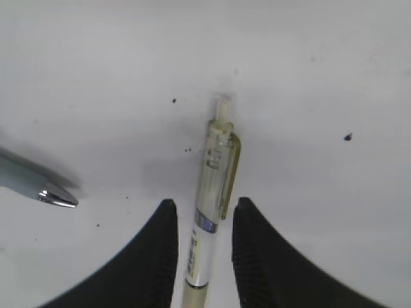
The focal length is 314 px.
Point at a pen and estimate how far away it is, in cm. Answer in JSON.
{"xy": [210, 199], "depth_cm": 14.4}
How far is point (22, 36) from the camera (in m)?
0.124
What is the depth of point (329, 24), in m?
0.124
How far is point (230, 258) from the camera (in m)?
0.166
